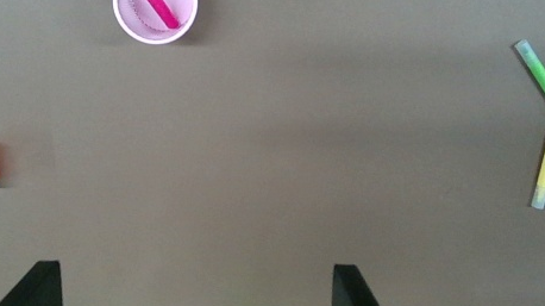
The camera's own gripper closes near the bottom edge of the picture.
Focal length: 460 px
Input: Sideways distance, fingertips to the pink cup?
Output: 8.4 centimetres to the left
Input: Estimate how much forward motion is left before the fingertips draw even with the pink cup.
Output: 39.4 centimetres
